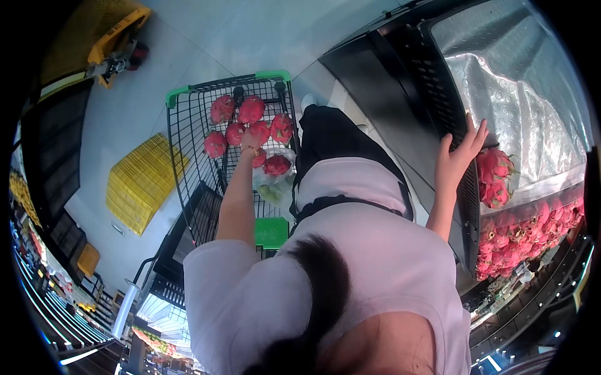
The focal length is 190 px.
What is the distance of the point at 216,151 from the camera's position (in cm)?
65.8

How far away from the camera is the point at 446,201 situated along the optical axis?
0.926 ft

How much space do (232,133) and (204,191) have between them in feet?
1.885

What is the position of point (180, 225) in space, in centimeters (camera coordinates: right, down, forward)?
(-73.8, 18.8, 96.7)

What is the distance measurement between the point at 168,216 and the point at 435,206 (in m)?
2.041

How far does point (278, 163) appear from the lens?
793mm

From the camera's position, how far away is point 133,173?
2.409 ft

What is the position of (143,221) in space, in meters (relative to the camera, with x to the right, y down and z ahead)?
(-0.922, 0.157, 0.812)

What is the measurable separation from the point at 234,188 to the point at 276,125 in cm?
35.6

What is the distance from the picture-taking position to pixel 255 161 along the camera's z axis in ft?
2.558

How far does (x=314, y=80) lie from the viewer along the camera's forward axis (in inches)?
38.81

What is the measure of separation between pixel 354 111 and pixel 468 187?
0.885 m

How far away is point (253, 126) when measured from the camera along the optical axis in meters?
0.652

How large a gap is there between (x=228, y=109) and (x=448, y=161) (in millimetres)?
671

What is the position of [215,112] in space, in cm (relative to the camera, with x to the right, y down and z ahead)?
(-31.7, -29.5, 59.4)

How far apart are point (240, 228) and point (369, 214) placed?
0.725ft

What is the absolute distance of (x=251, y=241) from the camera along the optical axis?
31.5 centimetres

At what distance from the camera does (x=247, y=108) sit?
0.600 m
